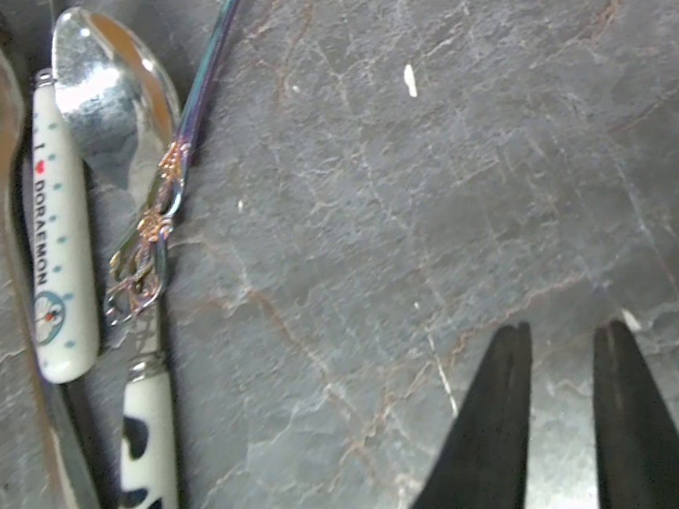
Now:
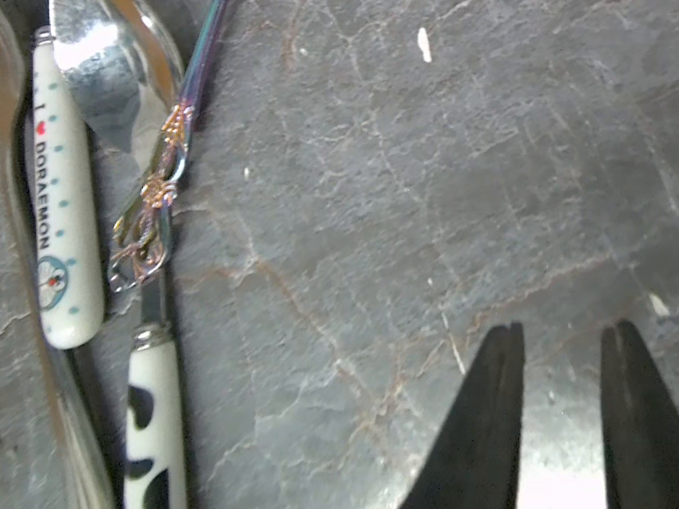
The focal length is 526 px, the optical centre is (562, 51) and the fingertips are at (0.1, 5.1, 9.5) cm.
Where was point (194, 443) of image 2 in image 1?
[187, 473]
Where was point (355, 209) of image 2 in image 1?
[345, 238]
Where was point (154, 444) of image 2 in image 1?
[148, 474]
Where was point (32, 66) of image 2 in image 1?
[32, 107]
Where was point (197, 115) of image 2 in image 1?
[193, 151]
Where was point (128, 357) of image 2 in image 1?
[122, 389]
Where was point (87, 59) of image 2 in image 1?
[87, 100]
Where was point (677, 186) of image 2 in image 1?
[645, 208]
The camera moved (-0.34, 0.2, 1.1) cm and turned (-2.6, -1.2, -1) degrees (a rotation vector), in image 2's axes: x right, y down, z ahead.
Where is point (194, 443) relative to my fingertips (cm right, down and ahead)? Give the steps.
In image 1: (187, 473)
Lens distortion: small
With the camera's turn undone = (187, 473) rotated by (2.6, 1.2, 1) degrees = (209, 423)
Parallax in y = 423 − 443 = -20 px
Pixels from centre = 423 − 51 = 372 px
Depth = (focal length × move down − pixels from centre × move ahead) ÷ parallax = (526 × 0.2 − 372 × 1.1) ÷ (-20) = (105.2 − 409.2) ÷ (-20) = -304 ÷ (-20) = 15.2 cm
Right of the camera ≈ -10.7 cm
Down from the camera ≈ 10.6 cm
Offset = (right, down, depth) − fingertips = (-10.7, 10.6, 15.2) − (0.1, 5.1, 9.5) = (-10.8, 5.5, 5.7) cm
Between the fingers? no
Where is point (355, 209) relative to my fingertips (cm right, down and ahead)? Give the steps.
In image 1: (345, 238)
Lens distortion: small
With the camera's turn undone = (345, 238) rotated by (2.6, 1.2, 1) degrees = (358, 206)
Parallax in x = 358 − 355 = 3 px, too small to triangulate
Estimated depth ≈ 13.9 cm
Right of the camera ≈ -5.5 cm
Down from the camera ≈ 3.9 cm
Offset = (right, down, depth) − fingertips = (-5.5, 3.9, 13.9) − (0.1, 5.1, 9.5) = (-5.6, -1.2, 4.4) cm
Between the fingers? no
